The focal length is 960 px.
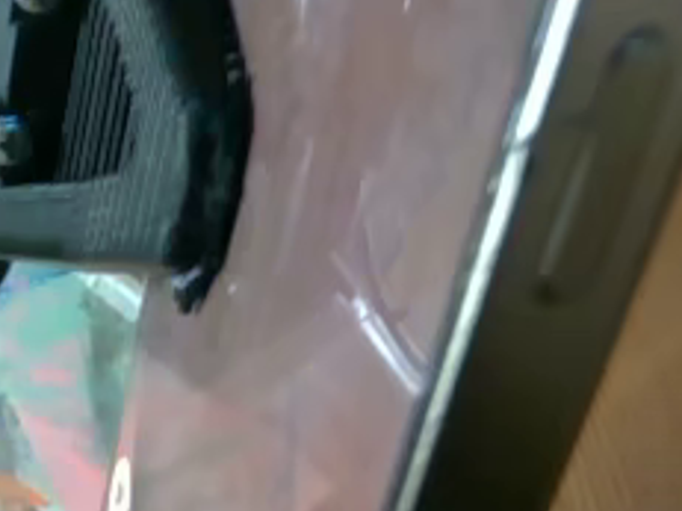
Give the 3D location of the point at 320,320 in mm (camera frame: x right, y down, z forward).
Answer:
(-2, 5, 76)

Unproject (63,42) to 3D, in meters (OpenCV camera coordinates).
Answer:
(-0.036, -0.027, 0.123)

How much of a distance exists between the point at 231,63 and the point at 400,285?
40 mm

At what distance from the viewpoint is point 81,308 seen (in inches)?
37.41

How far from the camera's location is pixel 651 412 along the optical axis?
0.539 m

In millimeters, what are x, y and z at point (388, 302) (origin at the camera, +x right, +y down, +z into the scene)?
(3, 3, 65)

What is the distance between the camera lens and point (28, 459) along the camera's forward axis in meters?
1.033

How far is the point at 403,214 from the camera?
0.208ft

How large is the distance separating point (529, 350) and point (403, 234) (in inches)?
0.47

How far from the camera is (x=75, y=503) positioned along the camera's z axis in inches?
41.88

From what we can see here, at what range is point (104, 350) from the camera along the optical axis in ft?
3.195

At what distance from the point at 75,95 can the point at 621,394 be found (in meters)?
0.492

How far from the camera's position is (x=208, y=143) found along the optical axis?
0.091m

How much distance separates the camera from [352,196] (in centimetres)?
7.2

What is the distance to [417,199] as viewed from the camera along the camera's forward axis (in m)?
0.062
